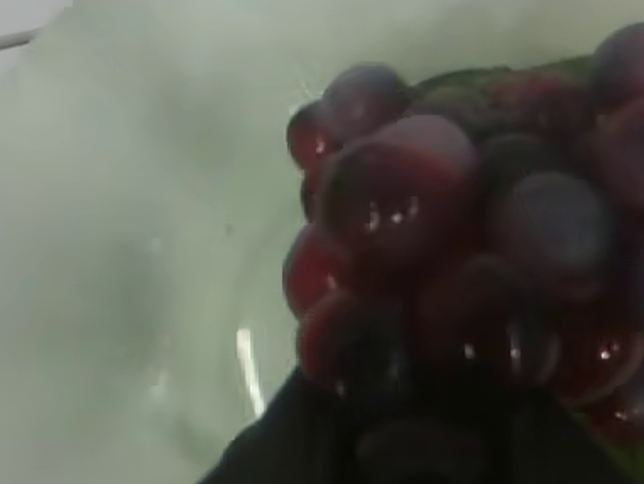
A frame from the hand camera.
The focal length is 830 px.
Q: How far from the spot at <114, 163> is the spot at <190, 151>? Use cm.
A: 2.0 centimetres
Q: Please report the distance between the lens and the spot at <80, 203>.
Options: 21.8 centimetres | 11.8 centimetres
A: 21.8 centimetres
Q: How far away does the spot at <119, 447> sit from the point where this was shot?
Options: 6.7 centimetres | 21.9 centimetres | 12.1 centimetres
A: 21.9 centimetres
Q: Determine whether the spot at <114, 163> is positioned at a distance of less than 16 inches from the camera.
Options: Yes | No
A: Yes
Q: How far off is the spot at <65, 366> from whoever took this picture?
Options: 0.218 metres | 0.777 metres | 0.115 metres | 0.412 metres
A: 0.218 metres
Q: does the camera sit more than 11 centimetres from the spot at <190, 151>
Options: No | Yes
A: Yes
